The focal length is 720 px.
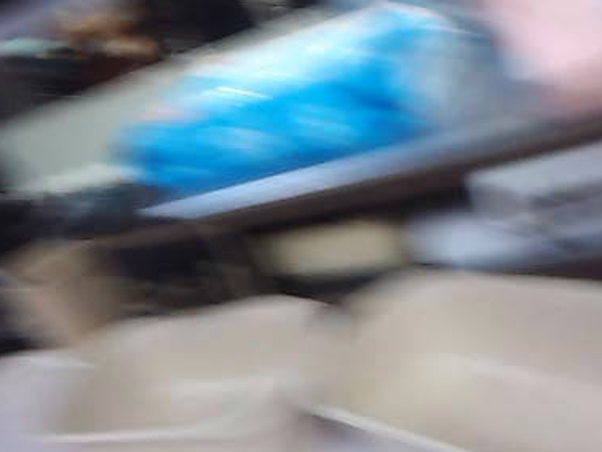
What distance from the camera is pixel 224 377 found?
1.556 feet

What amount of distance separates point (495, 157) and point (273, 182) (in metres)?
0.128

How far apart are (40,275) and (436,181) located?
33.6cm

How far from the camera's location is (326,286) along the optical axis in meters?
0.451

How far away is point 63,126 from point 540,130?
0.550 metres

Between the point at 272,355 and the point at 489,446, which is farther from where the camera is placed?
the point at 272,355

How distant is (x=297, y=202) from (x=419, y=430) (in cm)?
13.8

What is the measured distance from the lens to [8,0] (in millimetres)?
480

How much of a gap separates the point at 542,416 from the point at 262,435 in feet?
0.444

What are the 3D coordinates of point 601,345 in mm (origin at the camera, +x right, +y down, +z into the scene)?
(139, 55, 336)

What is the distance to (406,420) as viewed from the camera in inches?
14.82

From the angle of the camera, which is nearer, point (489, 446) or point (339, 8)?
point (489, 446)

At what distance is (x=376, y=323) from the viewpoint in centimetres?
39.4

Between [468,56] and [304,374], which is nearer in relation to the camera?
[304,374]

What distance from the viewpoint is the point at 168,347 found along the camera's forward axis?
484 millimetres

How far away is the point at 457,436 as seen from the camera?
13.86 inches

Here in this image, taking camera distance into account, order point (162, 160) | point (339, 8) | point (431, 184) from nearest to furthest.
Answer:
point (431, 184), point (162, 160), point (339, 8)

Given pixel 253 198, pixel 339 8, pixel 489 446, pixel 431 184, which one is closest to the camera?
pixel 489 446

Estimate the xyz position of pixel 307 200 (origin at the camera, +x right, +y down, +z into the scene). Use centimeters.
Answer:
(0.4, -1.4, 40.5)

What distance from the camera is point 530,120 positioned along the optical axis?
1.142ft

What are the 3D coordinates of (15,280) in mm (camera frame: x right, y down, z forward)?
(-215, 41, 552)

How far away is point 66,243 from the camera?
0.564m

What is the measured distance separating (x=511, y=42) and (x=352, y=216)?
0.143m
